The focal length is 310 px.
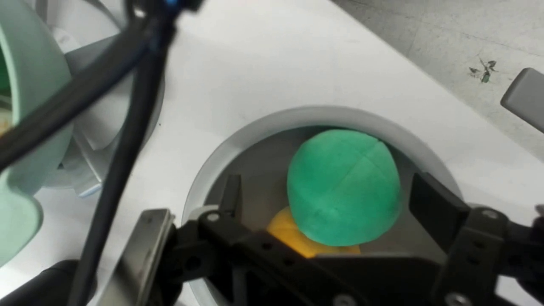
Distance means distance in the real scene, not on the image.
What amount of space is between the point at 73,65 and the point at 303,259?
15.7cm

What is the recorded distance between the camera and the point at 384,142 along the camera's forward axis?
0.568ft

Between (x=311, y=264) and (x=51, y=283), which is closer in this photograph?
(x=311, y=264)

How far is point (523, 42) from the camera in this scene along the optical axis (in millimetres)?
979

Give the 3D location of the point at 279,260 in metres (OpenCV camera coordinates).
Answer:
(0.002, 0.029, 0.085)

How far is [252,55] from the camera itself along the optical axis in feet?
0.568

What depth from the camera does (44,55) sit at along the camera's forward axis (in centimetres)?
12.5

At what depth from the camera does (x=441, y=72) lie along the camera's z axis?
1.020 meters

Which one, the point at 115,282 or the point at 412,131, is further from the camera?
the point at 412,131

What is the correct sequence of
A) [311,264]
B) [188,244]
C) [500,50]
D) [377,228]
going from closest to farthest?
[311,264] < [188,244] < [377,228] < [500,50]

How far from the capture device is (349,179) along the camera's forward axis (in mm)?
143

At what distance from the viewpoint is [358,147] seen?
149 millimetres

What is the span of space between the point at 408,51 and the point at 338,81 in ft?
3.235

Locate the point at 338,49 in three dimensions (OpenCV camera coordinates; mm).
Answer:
(36, -56, 167)

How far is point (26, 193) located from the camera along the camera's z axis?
0.397 feet

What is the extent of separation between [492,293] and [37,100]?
15.4cm

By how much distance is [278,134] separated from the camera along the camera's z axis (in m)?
0.179

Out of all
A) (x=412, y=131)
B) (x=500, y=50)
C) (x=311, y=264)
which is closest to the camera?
(x=311, y=264)

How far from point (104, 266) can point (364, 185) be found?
173 millimetres

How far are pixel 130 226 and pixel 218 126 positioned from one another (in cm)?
8.6

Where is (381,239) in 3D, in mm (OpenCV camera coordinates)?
(66, 52, 188)

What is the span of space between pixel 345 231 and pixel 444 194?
0.046 m

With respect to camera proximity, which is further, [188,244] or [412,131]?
[412,131]
